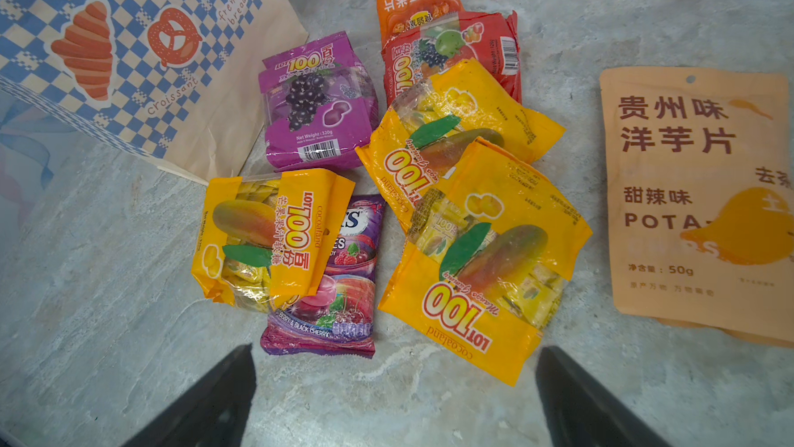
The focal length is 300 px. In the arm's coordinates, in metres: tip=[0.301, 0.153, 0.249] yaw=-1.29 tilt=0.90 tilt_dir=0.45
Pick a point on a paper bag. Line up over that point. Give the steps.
Paper bag: at (130, 39)
Going straight down, the gripper lands at: (444, 345)
Error right in the picture ≈ -0.251 m
Error up in the picture ≈ 0.223 m
Picture right, in the arm's axes = (cos(yaw), sin(yaw)) = (cos(-1.29), sin(-1.29)) = (0.277, -0.961)
Picture up, in the arm's axes = (-sin(yaw), cos(yaw)) = (0.961, 0.277)
Move = error right * picture right + error up * picture up = -0.251 * (0.277, -0.961) + 0.223 * (0.961, 0.277) = (0.145, 0.303) m
Target = tip + move = (0.301, 0.153) + (0.145, 0.303) = (0.446, 0.456) m
Distance to move = sqrt(0.145^2 + 0.303^2) = 0.336 m
Lined up before the move (within 0.02 m)? 0.336 >= 0.02, so no
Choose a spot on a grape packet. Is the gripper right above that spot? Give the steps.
Grape packet: at (315, 108)
Going straight down, the gripper lands at: (444, 345)
Error right in the picture ≈ -0.144 m
Error up in the picture ≈ 0.241 m
Picture right, in the arm's axes = (cos(yaw), sin(yaw)) = (cos(-1.29), sin(-1.29)) = (0.277, -0.961)
Picture up, in the arm's axes = (-sin(yaw), cos(yaw)) = (0.961, 0.277)
Move = error right * picture right + error up * picture up = -0.144 * (0.277, -0.961) + 0.241 * (0.961, 0.277) = (0.192, 0.205) m
Target = tip + move = (0.301, 0.153) + (0.192, 0.205) = (0.493, 0.358) m
Distance to move = sqrt(0.192^2 + 0.205^2) = 0.281 m
Lined up (within 0.02 m)? 0.281 >= 0.02, so no
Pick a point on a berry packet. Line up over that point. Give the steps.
Berry packet: at (333, 294)
Going straight down, the gripper lands at: (444, 345)
Error right in the picture ≈ -0.116 m
Error up in the picture ≈ 0.043 m
Picture right, in the arm's axes = (cos(yaw), sin(yaw)) = (cos(-1.29), sin(-1.29)) = (0.277, -0.961)
Picture up, in the arm's axes = (-sin(yaw), cos(yaw)) = (0.961, 0.277)
Move = error right * picture right + error up * picture up = -0.116 * (0.277, -0.961) + 0.043 * (0.961, 0.277) = (0.009, 0.123) m
Target = tip + move = (0.301, 0.153) + (0.009, 0.123) = (0.310, 0.276) m
Distance to move = sqrt(0.009^2 + 0.123^2) = 0.123 m
Lined up before the move (within 0.02 m)? 0.123 >= 0.02, so no
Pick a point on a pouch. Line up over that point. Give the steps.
Pouch: at (702, 191)
Going straight down, the gripper lands at: (444, 345)
Error right in the picture ≈ 0.239 m
Error up in the picture ≈ 0.121 m
Picture right, in the arm's axes = (cos(yaw), sin(yaw)) = (cos(-1.29), sin(-1.29)) = (0.277, -0.961)
Picture up, in the arm's axes = (-sin(yaw), cos(yaw)) = (0.961, 0.277)
Move = error right * picture right + error up * picture up = 0.239 * (0.277, -0.961) + 0.121 * (0.961, 0.277) = (0.182, -0.196) m
Target = tip + move = (0.301, 0.153) + (0.182, -0.196) = (0.483, -0.043) m
Distance to move = sqrt(0.182^2 + (-0.196)^2) = 0.267 m
Lined up before the move (within 0.02 m)? 0.267 >= 0.02, so no
